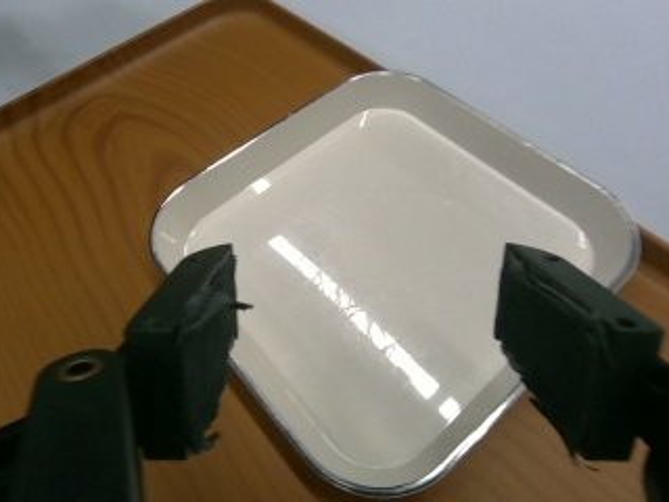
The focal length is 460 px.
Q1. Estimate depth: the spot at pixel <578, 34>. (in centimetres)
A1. The distance between the camera and the spot at pixel <578, 34> comes out to 26.4 cm.

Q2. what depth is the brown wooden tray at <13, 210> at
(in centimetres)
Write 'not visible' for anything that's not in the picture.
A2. Looking through the camera, the brown wooden tray at <13, 210> is about 22.8 cm away.

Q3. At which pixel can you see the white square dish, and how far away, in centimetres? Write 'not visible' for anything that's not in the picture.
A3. <389, 189>, 21.3 cm

